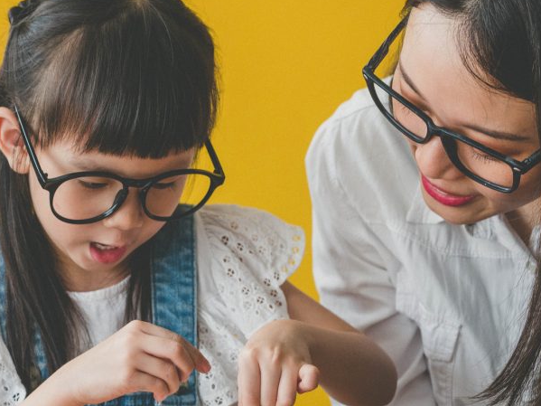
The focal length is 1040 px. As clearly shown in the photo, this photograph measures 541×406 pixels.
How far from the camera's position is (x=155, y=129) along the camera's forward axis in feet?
3.61

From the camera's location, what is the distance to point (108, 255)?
46.1 inches

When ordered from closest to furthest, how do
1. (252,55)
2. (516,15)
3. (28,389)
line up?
(516,15), (28,389), (252,55)

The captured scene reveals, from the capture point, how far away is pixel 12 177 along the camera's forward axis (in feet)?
4.03

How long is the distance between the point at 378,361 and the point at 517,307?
0.20 meters

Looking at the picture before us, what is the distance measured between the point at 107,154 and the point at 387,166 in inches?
16.6

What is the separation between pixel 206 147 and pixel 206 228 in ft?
0.53

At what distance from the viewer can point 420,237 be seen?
135 centimetres

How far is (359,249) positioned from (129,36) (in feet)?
1.51

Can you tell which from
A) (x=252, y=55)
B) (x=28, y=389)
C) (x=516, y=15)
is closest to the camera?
(x=516, y=15)

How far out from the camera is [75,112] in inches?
43.4

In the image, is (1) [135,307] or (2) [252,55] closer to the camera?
(1) [135,307]

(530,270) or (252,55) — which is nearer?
(530,270)

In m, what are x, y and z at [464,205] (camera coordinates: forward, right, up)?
(1.12, 0.21, 0.00)

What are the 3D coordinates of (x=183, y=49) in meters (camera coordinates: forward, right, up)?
(1.15, -0.10, 0.17)

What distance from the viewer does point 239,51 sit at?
2524mm

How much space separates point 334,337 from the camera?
1166mm

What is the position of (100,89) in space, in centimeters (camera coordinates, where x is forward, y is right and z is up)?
(110, -18, 12)

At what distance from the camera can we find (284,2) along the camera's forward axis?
250 cm

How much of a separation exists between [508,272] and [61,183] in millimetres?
585

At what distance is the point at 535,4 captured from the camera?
987 millimetres

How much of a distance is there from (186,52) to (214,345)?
0.36 m

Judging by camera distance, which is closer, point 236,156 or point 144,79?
point 144,79
